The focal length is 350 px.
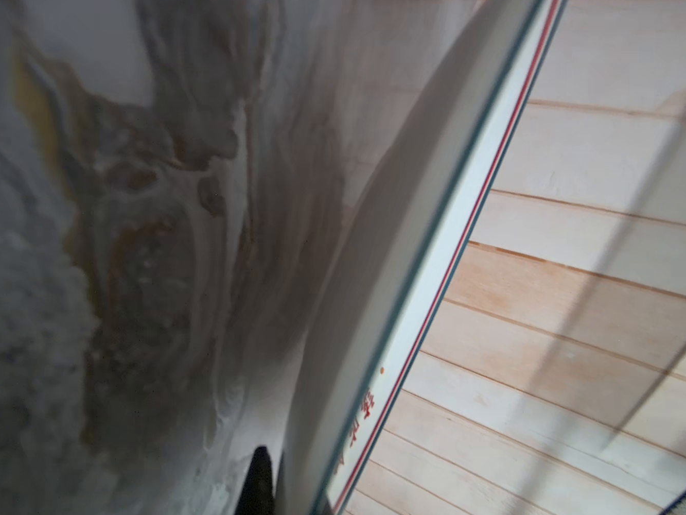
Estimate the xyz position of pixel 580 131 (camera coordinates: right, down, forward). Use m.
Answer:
(0.181, -0.092, 0.313)

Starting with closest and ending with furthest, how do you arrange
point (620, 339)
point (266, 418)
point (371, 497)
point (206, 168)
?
point (206, 168) → point (266, 418) → point (620, 339) → point (371, 497)

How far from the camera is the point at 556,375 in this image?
391mm

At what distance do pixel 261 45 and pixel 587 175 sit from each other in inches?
12.89

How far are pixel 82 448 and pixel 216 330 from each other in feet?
0.12

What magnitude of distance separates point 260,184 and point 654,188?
34.1 cm

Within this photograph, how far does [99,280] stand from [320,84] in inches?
3.07

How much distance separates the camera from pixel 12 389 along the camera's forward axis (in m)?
0.04

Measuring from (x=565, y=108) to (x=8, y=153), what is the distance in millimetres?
359

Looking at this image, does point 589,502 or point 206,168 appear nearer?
point 206,168

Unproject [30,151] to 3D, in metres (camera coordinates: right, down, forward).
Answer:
(-0.039, -0.013, 0.037)

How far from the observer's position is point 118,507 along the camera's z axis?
6.8 cm

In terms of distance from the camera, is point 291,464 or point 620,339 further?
point 620,339

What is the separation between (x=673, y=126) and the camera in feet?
0.97

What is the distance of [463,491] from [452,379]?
16.5 cm

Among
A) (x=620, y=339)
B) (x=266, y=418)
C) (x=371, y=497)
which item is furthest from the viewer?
(x=371, y=497)

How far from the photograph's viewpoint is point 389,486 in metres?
0.53

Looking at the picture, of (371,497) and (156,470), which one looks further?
(371,497)

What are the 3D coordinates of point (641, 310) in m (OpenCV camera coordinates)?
(0.249, 0.043, 0.346)

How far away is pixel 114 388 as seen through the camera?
0.06m

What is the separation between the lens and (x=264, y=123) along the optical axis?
8.1 centimetres

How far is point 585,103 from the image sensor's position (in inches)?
12.02

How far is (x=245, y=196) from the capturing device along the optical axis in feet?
0.27
